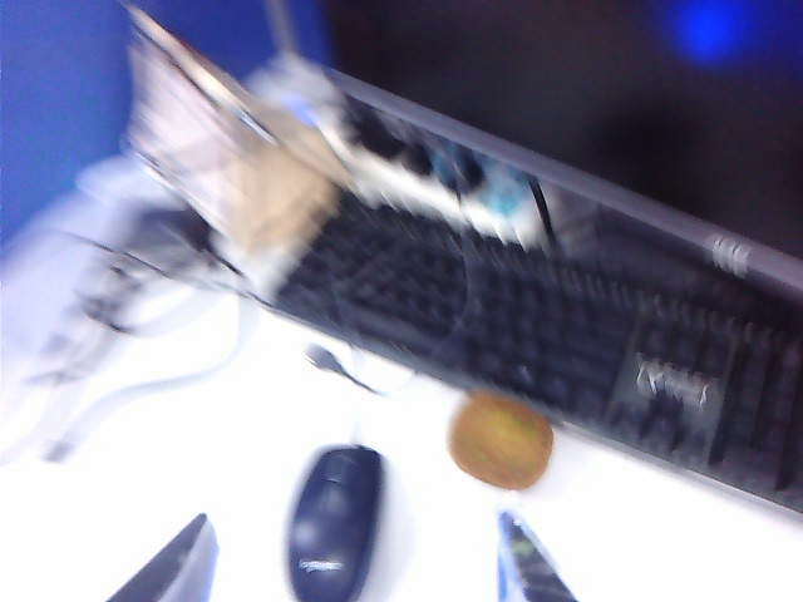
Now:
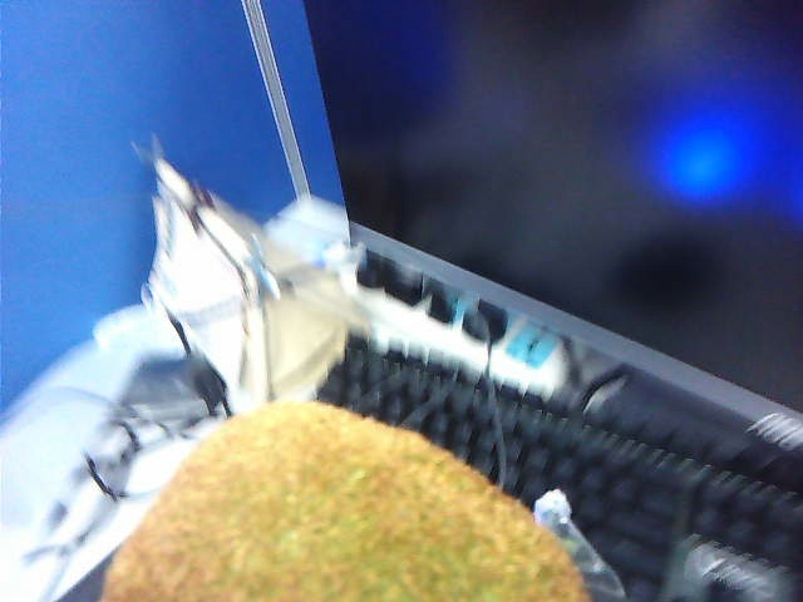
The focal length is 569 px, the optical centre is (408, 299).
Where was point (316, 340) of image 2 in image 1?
[297, 186]
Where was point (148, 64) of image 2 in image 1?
out of view
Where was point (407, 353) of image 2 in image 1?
[386, 203]
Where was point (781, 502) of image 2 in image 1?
[721, 325]
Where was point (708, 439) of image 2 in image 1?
[661, 274]
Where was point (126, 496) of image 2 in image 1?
[121, 328]
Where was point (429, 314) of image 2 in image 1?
[408, 165]
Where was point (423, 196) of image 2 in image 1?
[399, 22]
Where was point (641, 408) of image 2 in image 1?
[603, 248]
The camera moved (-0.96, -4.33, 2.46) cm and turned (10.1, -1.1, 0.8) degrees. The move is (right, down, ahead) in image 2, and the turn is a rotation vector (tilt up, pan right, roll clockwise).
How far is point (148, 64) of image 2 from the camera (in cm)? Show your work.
In image 1: out of view, so can't triangulate
Depth ≈ 51.1 cm
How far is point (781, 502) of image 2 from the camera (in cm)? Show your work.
In image 1: (721, 325)
Lens distortion: small
Without the rotation = (721, 325) rotated by (-10.1, 1.1, -0.8) degrees = (744, 424)
Shift in y = 424 - 502 = -78 px
Pixels from centre = 424 - 299 = 125 px
Depth = (focal length × move down - pixels from centre × move ahead) / shift = (569 × (-4.33) - 125 × 2.46) / (-78) = (-2463.77 - 307.5) / (-78) = -2771.27 / (-78) = 35.5 cm
